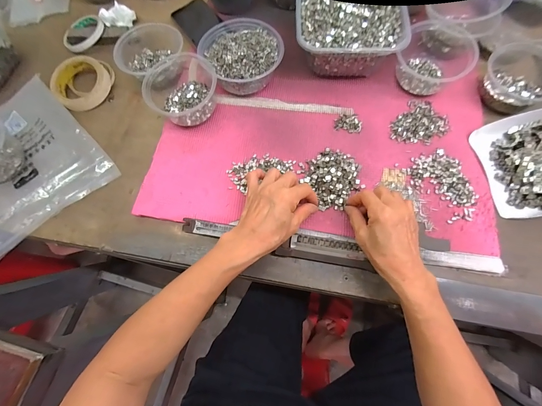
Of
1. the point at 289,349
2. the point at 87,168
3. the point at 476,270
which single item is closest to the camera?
the point at 476,270

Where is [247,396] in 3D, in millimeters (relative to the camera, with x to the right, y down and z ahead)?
(-37, 306, 421)

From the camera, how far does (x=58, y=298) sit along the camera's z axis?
0.76 m

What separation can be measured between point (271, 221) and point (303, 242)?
7.4 centimetres

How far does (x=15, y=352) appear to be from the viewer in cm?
39.1

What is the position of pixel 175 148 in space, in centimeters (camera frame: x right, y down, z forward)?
(-15.8, -8.9, 43.8)

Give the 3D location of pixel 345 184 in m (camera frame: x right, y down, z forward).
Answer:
(0.111, -0.028, 0.395)

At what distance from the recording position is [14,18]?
55.7cm

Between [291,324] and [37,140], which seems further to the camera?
[291,324]

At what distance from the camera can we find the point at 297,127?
1.459ft

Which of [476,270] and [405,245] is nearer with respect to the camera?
[405,245]

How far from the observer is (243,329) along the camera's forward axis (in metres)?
0.53

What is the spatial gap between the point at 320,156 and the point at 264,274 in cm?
19.9

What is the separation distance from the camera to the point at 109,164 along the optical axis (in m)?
0.44

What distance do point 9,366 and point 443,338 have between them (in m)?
0.57

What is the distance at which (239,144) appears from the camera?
0.44m

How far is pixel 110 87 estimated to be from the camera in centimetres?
48.8

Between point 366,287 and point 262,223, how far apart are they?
17.6 cm

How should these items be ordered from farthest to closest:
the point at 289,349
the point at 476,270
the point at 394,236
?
the point at 289,349
the point at 476,270
the point at 394,236

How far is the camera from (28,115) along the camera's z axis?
46.7 cm

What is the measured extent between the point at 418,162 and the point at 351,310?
0.71m

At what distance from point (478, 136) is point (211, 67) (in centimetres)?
43.2

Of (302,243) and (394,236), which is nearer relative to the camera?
(394,236)
